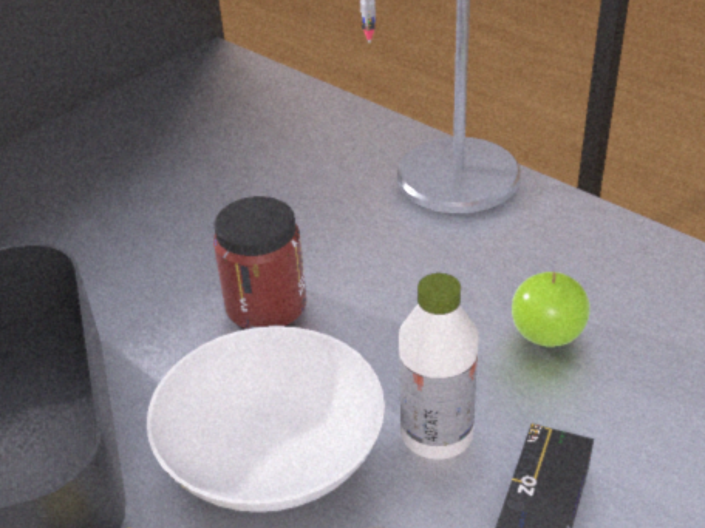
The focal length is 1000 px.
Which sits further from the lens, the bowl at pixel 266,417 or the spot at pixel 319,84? spot at pixel 319,84
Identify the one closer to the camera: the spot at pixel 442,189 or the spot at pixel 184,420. spot at pixel 184,420
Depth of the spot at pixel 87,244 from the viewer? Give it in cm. 100.1
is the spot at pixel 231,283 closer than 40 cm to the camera No.
